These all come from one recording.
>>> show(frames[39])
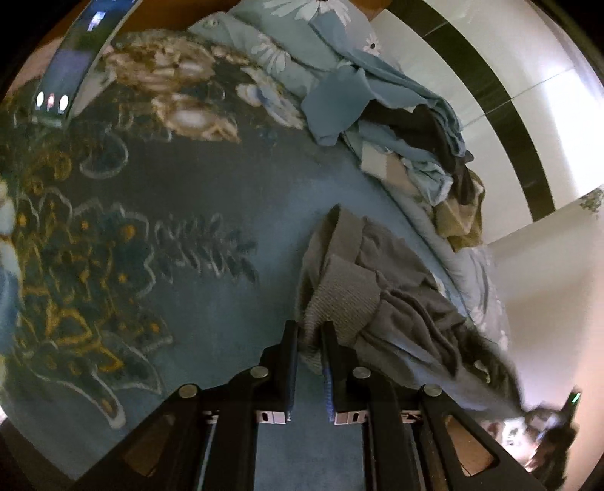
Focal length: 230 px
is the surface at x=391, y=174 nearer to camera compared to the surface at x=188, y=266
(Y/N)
N

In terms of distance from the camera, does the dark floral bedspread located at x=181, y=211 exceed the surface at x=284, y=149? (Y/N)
N

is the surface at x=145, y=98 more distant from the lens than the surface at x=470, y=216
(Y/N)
N

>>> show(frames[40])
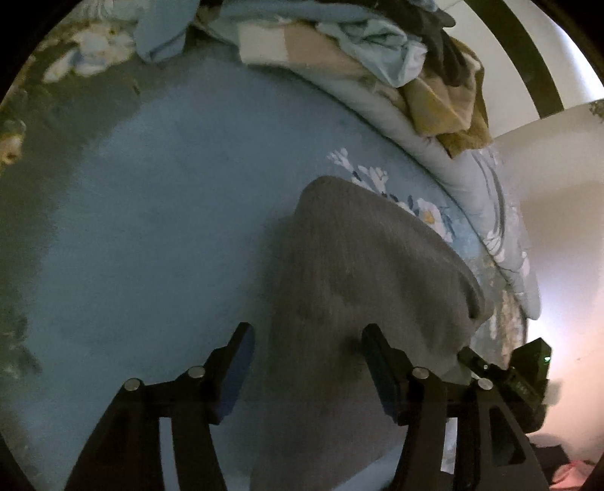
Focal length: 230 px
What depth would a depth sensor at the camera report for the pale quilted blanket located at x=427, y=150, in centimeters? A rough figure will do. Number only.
28

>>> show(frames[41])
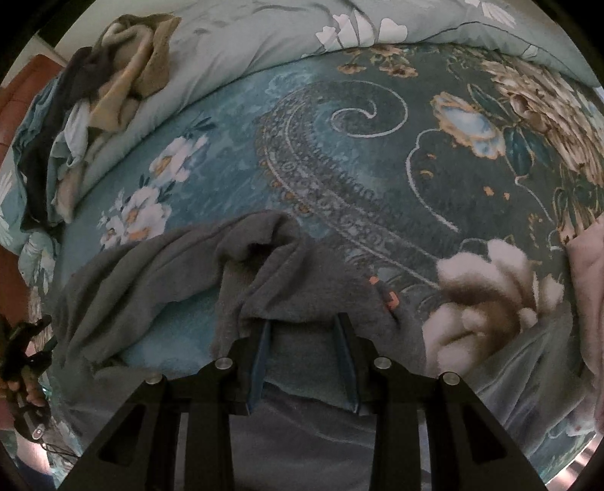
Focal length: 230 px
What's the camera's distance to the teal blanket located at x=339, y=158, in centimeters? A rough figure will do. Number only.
18

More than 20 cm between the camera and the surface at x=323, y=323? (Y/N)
N

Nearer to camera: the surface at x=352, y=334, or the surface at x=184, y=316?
surface at x=352, y=334

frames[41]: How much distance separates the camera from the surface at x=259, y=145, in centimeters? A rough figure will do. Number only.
20

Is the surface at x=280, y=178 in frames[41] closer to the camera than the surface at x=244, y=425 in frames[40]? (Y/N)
N

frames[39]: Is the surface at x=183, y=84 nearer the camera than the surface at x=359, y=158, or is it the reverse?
surface at x=183, y=84

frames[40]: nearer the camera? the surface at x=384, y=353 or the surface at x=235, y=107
surface at x=384, y=353

